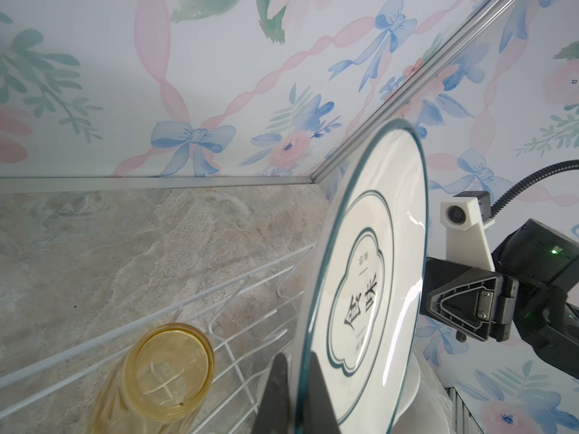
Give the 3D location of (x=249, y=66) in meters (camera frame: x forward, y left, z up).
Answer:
(0.360, 0.056, 0.199)

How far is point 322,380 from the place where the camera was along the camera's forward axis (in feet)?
0.254

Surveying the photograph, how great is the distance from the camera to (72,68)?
0.801ft

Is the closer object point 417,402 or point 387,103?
point 417,402

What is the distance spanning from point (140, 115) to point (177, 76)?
0.067 metres

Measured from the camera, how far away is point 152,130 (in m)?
0.353

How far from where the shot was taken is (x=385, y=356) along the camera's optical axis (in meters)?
0.192

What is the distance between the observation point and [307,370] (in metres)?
0.074

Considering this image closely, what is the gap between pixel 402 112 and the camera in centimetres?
71.1

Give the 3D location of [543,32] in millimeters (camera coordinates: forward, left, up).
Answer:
(536, -546, 369)

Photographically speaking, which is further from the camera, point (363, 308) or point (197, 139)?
point (197, 139)

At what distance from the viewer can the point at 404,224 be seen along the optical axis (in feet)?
0.589

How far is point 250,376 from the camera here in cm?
33.0

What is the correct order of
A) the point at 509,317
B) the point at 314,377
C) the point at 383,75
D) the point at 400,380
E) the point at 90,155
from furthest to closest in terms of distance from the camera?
the point at 383,75, the point at 90,155, the point at 509,317, the point at 400,380, the point at 314,377

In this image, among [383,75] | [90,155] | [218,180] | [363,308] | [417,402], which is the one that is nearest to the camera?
[363,308]

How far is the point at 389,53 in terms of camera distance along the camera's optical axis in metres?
0.528

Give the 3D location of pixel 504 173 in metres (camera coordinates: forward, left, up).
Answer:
(0.594, -0.521, 0.098)

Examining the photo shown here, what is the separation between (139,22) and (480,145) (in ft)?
2.374

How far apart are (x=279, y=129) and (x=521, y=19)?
0.585 meters

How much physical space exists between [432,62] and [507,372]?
78.1cm

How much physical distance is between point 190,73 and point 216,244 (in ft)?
0.755

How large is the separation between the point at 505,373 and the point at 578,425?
15.6 cm

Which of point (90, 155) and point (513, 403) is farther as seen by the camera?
point (513, 403)
